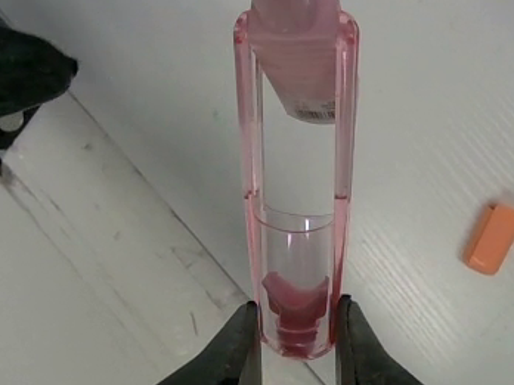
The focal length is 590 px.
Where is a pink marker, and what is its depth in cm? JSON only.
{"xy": [294, 40], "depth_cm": 11.6}
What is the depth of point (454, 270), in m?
0.375
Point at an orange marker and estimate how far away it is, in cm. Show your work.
Location: (498, 226)
Edge pixels: (476, 270), (507, 207)
Span in the image = sqrt((507 - 476)^2 + (270 - 207)^2) = 70 px
Actual span ≈ 4.3 cm
Depth = focal length * actual span / span in the image = 590 * 4.3 / 70 = 36.2 cm
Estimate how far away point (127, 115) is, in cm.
41.8
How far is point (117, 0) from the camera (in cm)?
39.7
